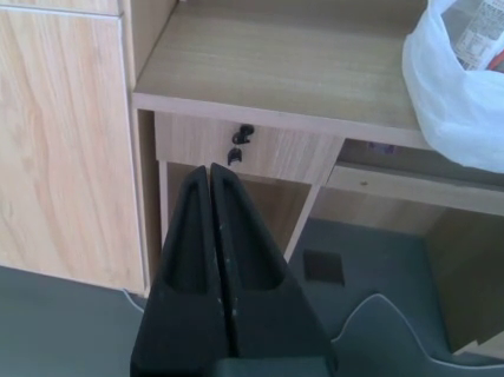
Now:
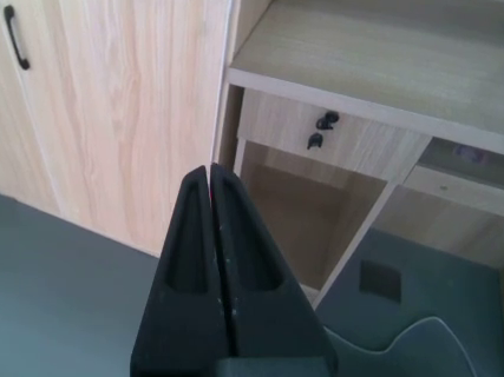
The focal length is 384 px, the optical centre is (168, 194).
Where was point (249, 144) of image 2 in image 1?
[170, 165]
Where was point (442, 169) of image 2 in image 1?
[359, 165]
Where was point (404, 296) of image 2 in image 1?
[346, 279]
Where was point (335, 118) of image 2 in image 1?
[250, 131]
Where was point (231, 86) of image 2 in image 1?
[140, 111]
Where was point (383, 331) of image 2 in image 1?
[332, 318]
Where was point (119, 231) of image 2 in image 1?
[55, 268]
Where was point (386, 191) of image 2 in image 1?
[312, 193]
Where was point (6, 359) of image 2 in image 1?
out of view
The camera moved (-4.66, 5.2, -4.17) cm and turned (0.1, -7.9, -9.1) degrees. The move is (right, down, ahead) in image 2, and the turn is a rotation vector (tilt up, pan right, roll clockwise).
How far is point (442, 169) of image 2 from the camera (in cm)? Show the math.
In image 1: (359, 165)
Lens distortion: small
With the camera's turn undone = (359, 165) rotated by (-0.1, 7.9, 9.1) degrees = (433, 201)
Shift in y = 201 - 169 = 32 px
Pixels from centre = 201 - 194 = 7 px
Depth = (focal length * move down - pixels from centre * move ahead) / shift = (384 * 5.2 - 7 * (-4.17)) / 32 = (1996.8 - (-29.19)) / 32 = 2025.99 / 32 = 63.3 cm
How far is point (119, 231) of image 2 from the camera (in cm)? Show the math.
In image 1: (55, 268)
Lens distortion: small
With the camera's turn undone = (55, 268) rotated by (-0.1, 7.9, 9.1) degrees = (101, 252)
Shift in y = 252 - 231 = 21 px
Pixels from centre = 252 - 194 = 58 px
Depth = (focal length * move down - pixels from centre * move ahead) / shift = (384 * 5.2 - 58 * (-4.17)) / 21 = (1996.8 - (-241.86)) / 21 = 2238.66 / 21 = 106.6 cm
